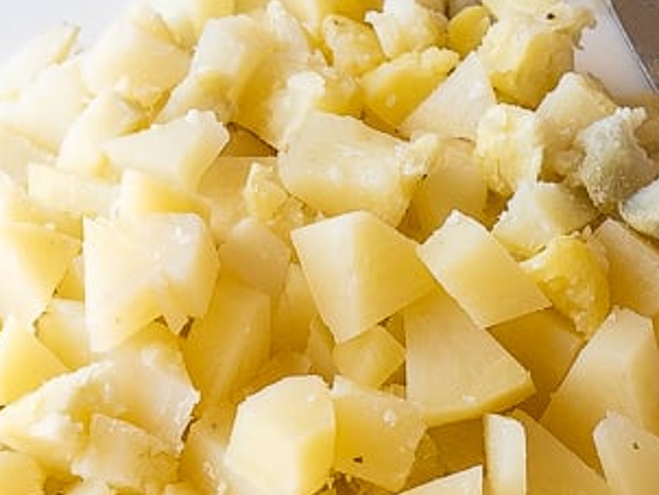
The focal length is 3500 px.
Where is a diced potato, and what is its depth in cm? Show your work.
Position in the image: (609, 384)
Edges: (566, 443), (651, 326)
Size in pixels = √((651 − 566)² + (443 − 326)²) = 145 px
Actual size ≈ 3.5 cm
Depth = focal length × actual size ÷ size in pixels = 3500 × 3.5 ÷ 145 = 84.5 cm
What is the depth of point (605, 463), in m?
0.823
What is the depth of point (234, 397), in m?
0.837
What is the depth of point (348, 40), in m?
0.900
